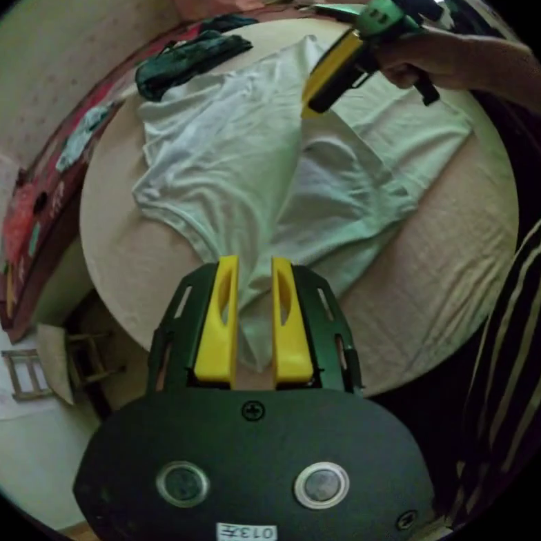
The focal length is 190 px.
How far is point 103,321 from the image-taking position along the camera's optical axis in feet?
3.261

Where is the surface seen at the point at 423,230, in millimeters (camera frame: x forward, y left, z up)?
(170, -165, 41)

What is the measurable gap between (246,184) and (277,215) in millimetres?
55

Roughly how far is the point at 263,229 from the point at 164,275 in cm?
12.7

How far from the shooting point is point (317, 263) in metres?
0.173

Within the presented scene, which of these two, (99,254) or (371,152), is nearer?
(371,152)

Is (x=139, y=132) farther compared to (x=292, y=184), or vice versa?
(x=139, y=132)

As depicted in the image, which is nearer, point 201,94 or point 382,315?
point 382,315

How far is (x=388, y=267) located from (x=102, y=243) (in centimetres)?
38.7

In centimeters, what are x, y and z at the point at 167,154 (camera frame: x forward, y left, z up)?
(21.0, 13.7, 15.6)

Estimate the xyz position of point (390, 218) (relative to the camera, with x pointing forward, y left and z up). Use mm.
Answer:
(162, -116, 48)

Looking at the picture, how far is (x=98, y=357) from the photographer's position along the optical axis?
36.75 inches

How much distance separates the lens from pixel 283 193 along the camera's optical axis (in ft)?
0.633

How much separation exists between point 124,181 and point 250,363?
0.330m

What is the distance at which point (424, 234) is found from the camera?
169 millimetres

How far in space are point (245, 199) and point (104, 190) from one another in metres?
0.287

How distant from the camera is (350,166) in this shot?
0.182 m

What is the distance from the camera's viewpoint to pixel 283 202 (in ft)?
0.627

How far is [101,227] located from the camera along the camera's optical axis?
0.787 feet

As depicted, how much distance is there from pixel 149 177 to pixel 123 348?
1237 millimetres

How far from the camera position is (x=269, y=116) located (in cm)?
21.4
